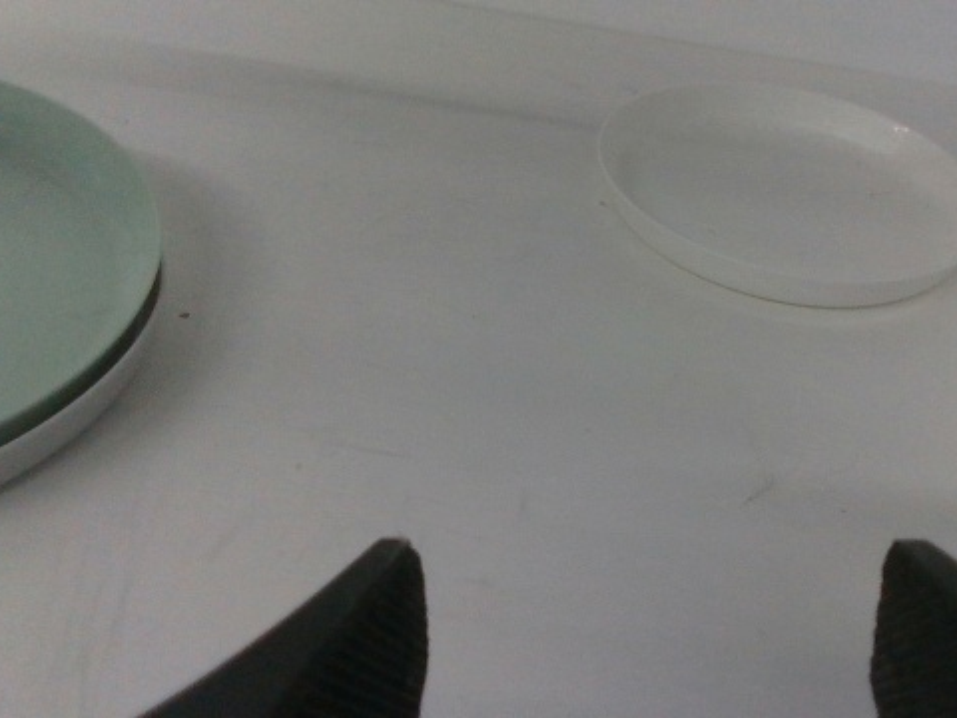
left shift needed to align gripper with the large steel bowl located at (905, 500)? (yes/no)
no large steel bowl in this image
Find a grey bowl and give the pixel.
(52, 431)
